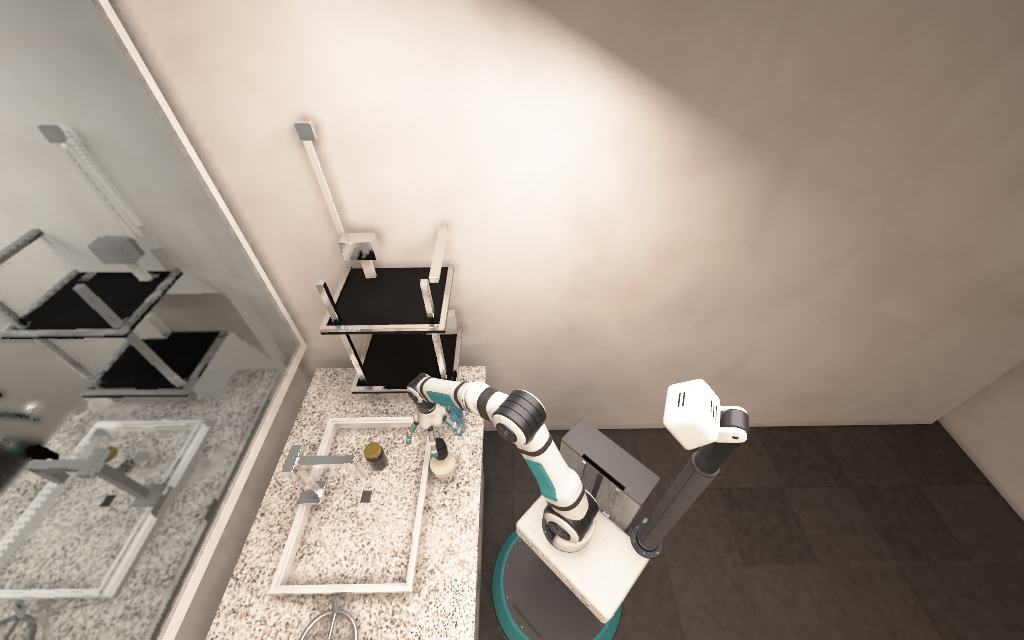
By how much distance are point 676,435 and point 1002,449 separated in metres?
3.099

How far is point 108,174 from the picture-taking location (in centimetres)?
101.6

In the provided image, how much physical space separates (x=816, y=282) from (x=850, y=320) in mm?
384

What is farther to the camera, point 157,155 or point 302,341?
point 302,341

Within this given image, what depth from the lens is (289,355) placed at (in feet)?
6.015

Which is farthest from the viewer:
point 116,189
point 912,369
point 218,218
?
point 912,369

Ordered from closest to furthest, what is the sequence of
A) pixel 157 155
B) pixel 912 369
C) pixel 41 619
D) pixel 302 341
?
pixel 41 619 → pixel 157 155 → pixel 302 341 → pixel 912 369

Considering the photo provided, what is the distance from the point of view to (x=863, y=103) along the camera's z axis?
122.9 centimetres

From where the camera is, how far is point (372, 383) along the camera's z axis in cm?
170.1

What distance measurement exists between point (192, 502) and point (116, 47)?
1.310 metres

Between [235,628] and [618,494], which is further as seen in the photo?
[235,628]

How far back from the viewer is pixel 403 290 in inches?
61.38

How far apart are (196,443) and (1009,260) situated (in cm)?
319.2

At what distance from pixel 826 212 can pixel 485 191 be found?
1.278m

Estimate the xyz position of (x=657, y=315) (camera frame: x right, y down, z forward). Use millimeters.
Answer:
(685, -21, 1881)

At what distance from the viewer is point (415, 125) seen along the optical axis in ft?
4.126

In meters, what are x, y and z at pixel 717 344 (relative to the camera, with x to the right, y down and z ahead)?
(1.049, 0.125, 2.038)

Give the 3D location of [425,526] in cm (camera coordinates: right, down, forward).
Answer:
(-30.4, 72.5, 140.1)

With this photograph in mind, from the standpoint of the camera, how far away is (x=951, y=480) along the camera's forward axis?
2384 millimetres

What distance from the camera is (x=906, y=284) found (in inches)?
69.37

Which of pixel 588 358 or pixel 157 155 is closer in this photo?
pixel 157 155

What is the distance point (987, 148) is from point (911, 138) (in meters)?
0.283

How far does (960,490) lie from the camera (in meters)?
2.343
